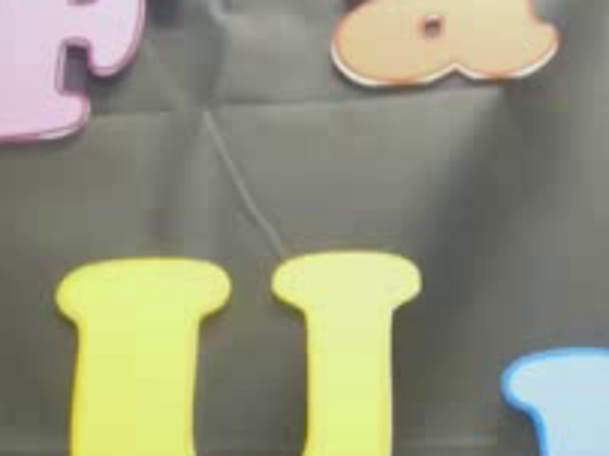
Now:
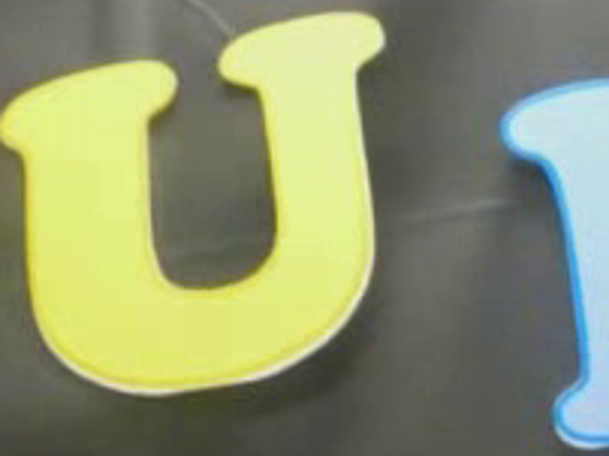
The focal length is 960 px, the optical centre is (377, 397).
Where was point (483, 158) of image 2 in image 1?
[485, 402]
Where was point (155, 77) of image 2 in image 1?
[212, 279]
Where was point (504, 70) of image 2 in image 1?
[512, 325]
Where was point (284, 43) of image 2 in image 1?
[333, 273]
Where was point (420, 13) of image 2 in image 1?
[450, 261]
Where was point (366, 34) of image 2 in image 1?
[405, 279]
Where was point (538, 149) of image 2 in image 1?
[530, 402]
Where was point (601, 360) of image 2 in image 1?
out of view
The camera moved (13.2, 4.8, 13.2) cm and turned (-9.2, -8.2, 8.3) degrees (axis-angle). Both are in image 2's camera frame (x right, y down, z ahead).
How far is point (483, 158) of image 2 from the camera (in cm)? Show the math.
Match in image 1: (485, 402)
Lens distortion: too large to triangulate
Depth ~ 70.7 cm
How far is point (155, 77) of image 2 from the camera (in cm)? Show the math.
Match in image 1: (212, 279)
Lens distortion: too large to triangulate
Depth ~ 75.4 cm
